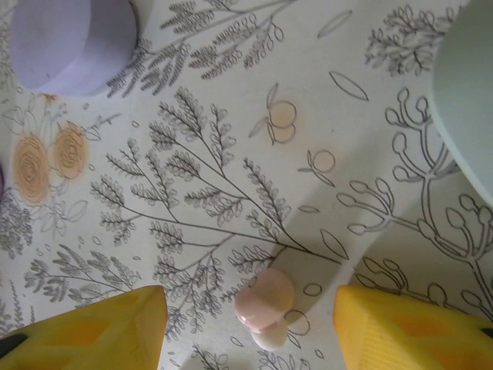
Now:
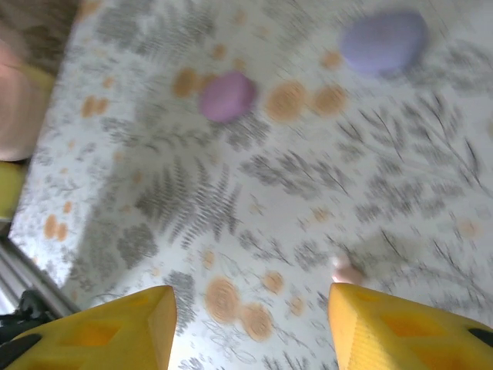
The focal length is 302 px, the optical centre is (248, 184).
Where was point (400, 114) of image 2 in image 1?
[152, 147]
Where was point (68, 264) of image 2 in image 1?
out of view
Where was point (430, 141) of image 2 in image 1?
[200, 179]
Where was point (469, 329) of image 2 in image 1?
on the gripper
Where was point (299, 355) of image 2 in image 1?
out of view
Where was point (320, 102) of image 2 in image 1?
[64, 158]
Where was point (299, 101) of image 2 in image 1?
[43, 164]
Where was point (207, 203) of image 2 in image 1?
hidden
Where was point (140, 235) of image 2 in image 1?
out of view
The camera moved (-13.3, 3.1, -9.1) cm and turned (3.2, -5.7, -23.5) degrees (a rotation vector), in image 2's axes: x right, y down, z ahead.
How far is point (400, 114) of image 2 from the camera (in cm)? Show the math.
Same point in image 1: (152, 147)
Lens distortion: small
Without the rotation = (152, 147) rotated by (-3.2, 5.7, 23.5) degrees = (202, 136)
Shift in x = 202 - 400 = -198 px
Pixels from centre = 202 - 248 = -46 px
Depth = (focal length · move right - pixels from centre · move ahead) / shift = (302 · (-13.3) - (-46) · (-9.1)) / (-198) = (-4016.6 - 418.6) / (-198) = -4435.2 / (-198) = 22.4 cm
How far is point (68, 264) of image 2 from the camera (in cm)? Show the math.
Same point in image 1: out of view, so can't triangulate
Depth by eye ≈ 43.5 cm
